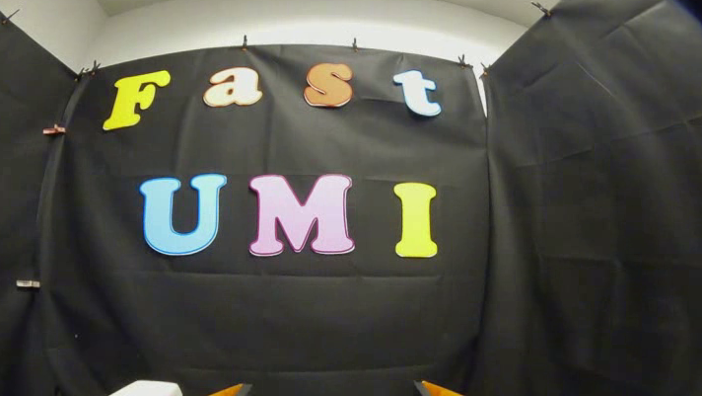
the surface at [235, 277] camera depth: 99.8 centimetres.
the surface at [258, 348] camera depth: 94.8 centimetres.
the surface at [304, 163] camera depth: 121.9 centimetres.
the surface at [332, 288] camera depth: 104.1 centimetres.
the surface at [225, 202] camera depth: 109.1 centimetres.
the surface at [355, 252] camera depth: 110.5 centimetres.
